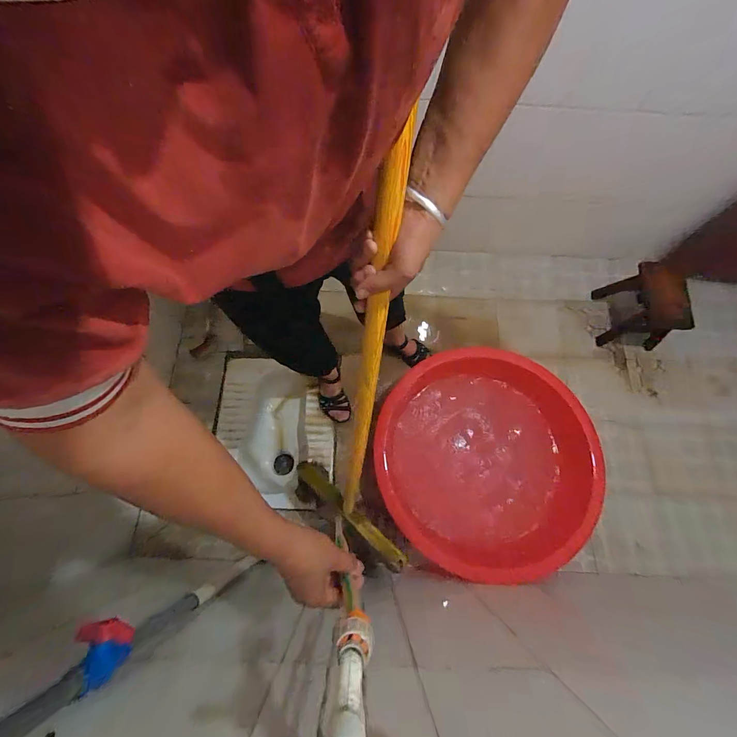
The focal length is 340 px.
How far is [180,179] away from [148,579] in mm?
1177

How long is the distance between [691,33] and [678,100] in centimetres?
16.0

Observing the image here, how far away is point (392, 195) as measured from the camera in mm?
313

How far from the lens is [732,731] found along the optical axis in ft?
3.016

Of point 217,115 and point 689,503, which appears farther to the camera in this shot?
point 689,503

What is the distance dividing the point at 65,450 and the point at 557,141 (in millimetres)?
1991

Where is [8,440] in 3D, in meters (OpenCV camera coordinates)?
(-0.826, 0.165, 0.781)

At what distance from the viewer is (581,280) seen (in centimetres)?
143.7

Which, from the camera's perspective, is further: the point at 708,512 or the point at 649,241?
the point at 649,241

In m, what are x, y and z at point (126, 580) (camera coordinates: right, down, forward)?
(-0.654, 0.574, 0.923)

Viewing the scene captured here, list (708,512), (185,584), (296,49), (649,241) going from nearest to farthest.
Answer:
1. (296,49)
2. (185,584)
3. (708,512)
4. (649,241)

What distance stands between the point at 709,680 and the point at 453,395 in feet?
3.607

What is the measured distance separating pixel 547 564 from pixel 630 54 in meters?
1.627

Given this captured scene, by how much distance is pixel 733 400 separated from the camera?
1.393m

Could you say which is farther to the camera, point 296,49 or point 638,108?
point 638,108

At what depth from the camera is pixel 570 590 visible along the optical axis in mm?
1376

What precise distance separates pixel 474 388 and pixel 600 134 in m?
1.065

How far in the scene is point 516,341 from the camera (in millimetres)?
1399

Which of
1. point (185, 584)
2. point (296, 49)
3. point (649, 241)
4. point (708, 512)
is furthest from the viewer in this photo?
point (649, 241)

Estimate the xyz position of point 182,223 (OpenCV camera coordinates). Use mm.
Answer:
(-100, -79, 184)

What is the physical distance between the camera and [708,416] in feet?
4.559

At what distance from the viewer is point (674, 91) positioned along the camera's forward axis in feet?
3.598

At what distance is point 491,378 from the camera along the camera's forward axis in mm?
1275
